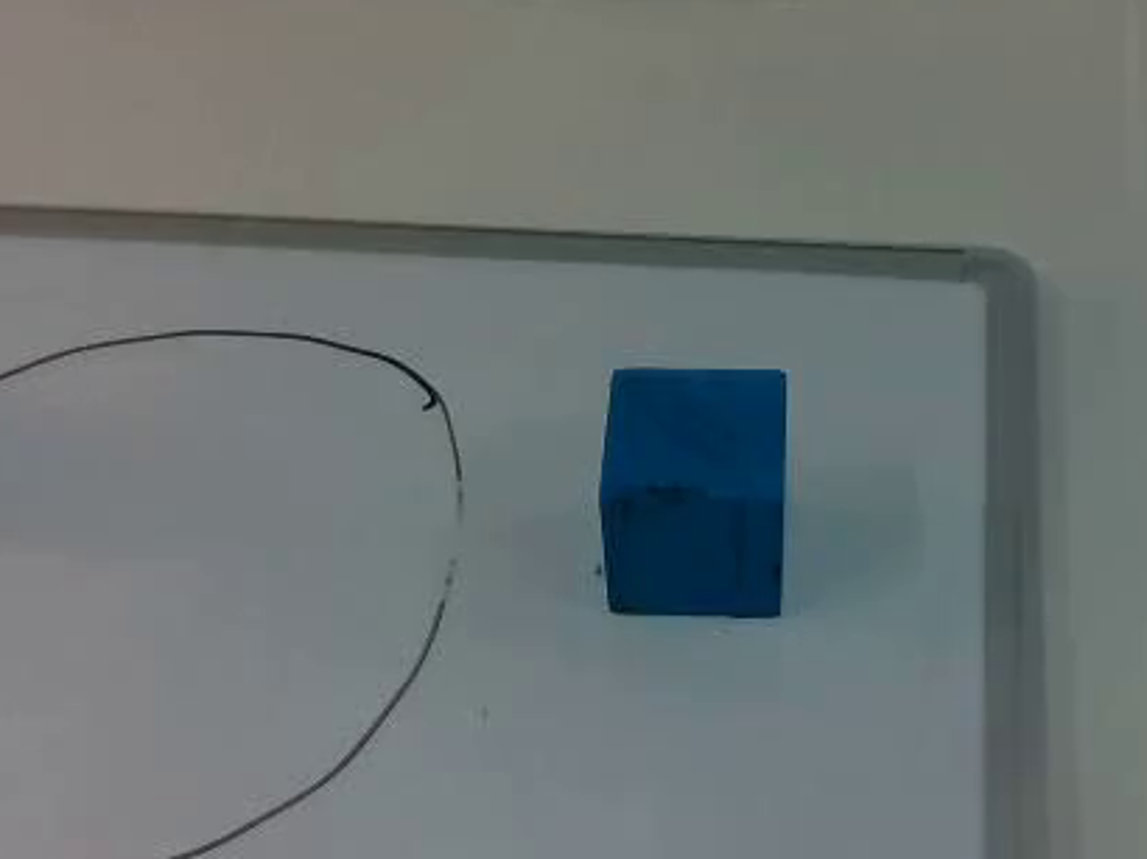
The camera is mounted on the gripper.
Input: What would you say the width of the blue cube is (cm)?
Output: 4.8 centimetres
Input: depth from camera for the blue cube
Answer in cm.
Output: 43.8 centimetres
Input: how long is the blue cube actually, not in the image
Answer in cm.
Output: 6.7 centimetres
